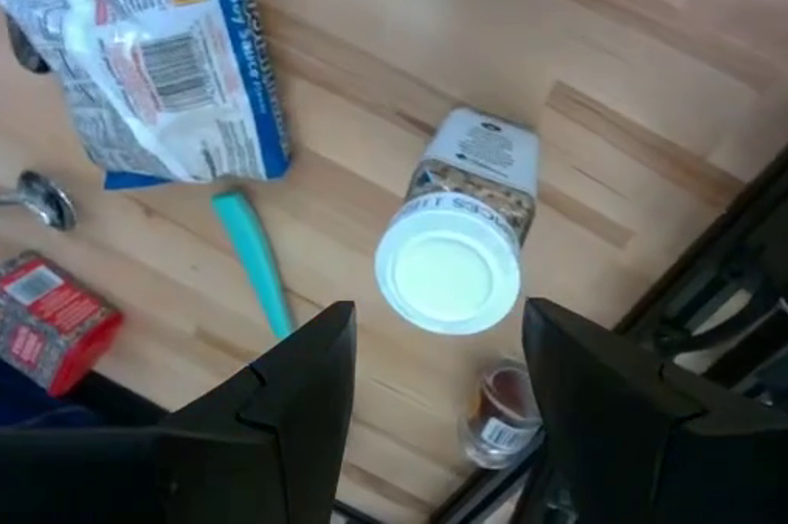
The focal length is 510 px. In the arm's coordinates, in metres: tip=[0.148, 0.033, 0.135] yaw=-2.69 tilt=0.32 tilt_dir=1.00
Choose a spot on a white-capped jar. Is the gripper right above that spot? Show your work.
White-capped jar: pixel (461, 225)
Spot straight below the gripper: (479, 239)
Gap right in the image: about -0.006 m
Gap up in the image: about 0.004 m
Image right, in the arm's axes = (cos(yaw), sin(yaw)) = (cos(-2.69), sin(-2.69)) = (-0.900, -0.436)
Image up, in the arm's axes = (-sin(yaw), cos(yaw)) = (0.436, -0.900)
Move = gap right * image right + gap up * image up = -0.006 * (-0.900, -0.436) + 0.004 * (0.436, -0.900) = (0.007, -0.001) m
New position = tip + move = (0.148, 0.033) + (0.007, -0.001) = (0.155, 0.032) m
Distance to move = sqrt(0.007^2 + (-0.001)^2) = 0.007 m
Lined up (within 0.02 m)? 0.007 < 0.02, so yes
